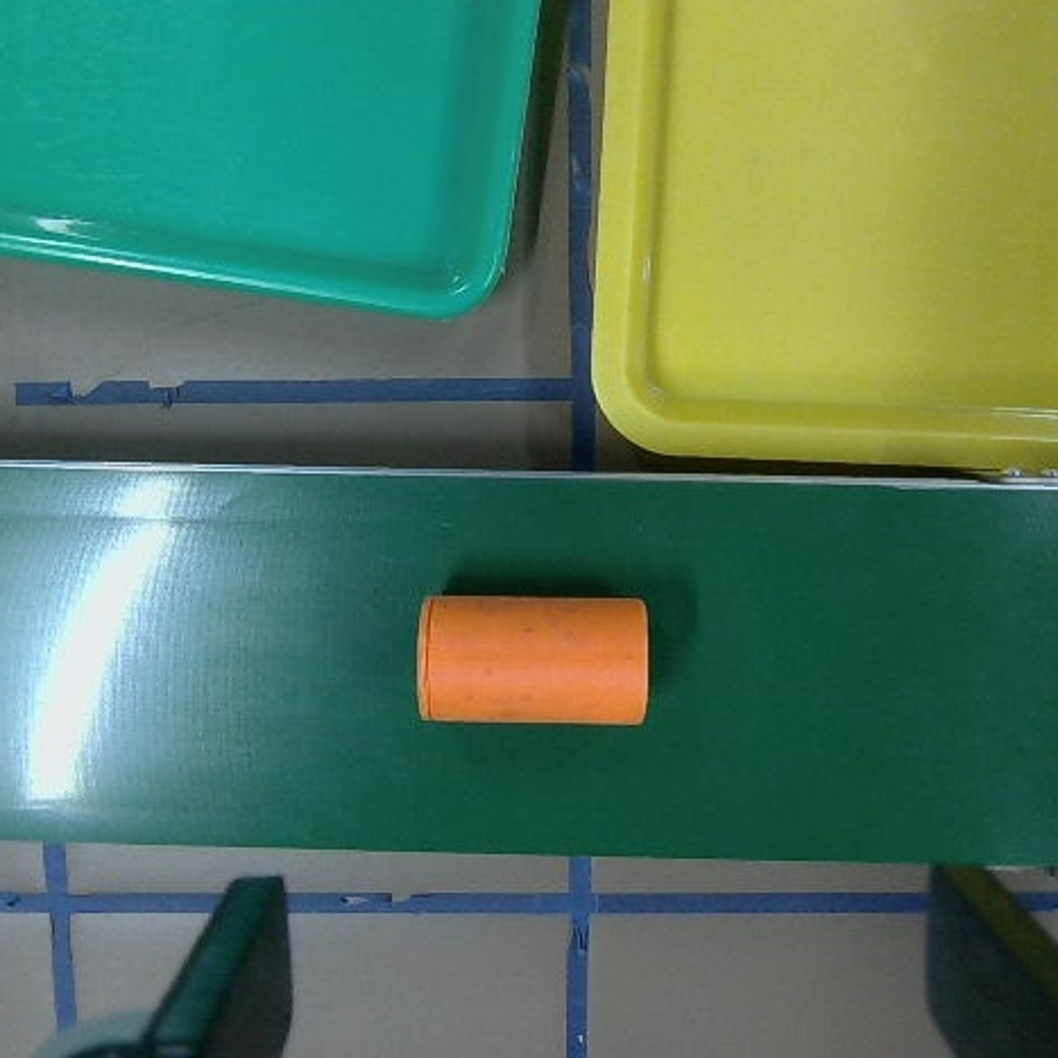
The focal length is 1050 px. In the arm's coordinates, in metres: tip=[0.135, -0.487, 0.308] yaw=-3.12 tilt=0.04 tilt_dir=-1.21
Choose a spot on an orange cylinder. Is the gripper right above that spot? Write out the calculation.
Orange cylinder: at (501, 660)
Going straight down, the gripper lands at: (568, 637)
Offset right in the image ~ -0.024 m
Offset up in the image ~ -0.006 m
Image right, in the arm's axes = (cos(yaw), sin(yaw)) = (cos(-3.12), sin(-3.12)) = (-1.000, -0.022)
Image up, in the arm's axes = (-sin(yaw), cos(yaw)) = (0.022, -1.000)
Move = offset right * image right + offset up * image up = -0.024 * (-1.000, -0.022) + (-0.006) * (0.022, -1.000) = (0.024, 0.007) m
Goal = tip + move = (0.135, -0.487) + (0.024, 0.007) = (0.159, -0.480) m
Distance to move = sqrt(0.024**2 + 0.007**2) = 0.025 m
Lined up (within 0.02 m)? 0.025 >= 0.02, so no
